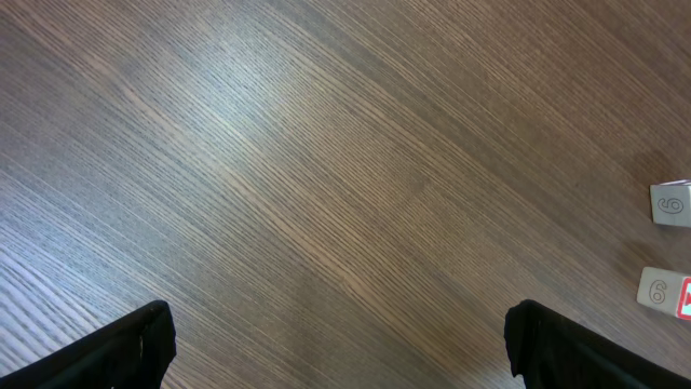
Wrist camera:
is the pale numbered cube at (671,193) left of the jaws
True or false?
False
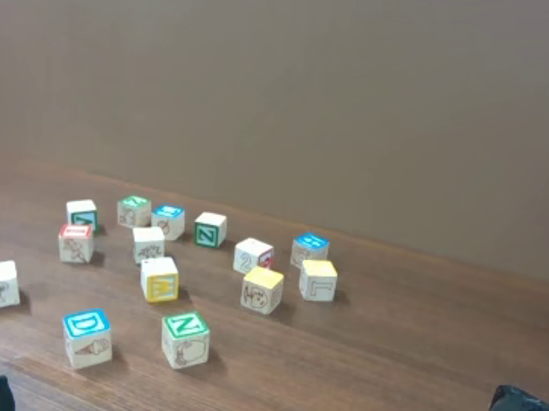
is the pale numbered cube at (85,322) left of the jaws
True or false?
True
